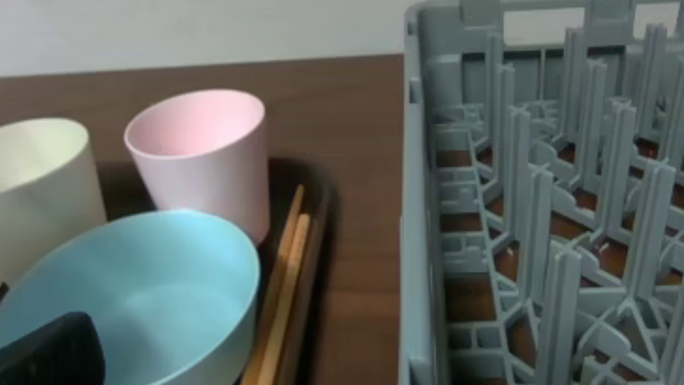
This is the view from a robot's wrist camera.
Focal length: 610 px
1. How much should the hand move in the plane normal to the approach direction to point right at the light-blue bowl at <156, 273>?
Left 131 millimeters, down 135 millimeters.
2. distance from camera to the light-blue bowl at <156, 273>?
336 millimeters.
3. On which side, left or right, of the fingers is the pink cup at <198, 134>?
Left.
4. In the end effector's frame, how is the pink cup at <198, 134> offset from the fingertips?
Left 121 millimeters, down 82 millimeters, forward 271 millimeters.
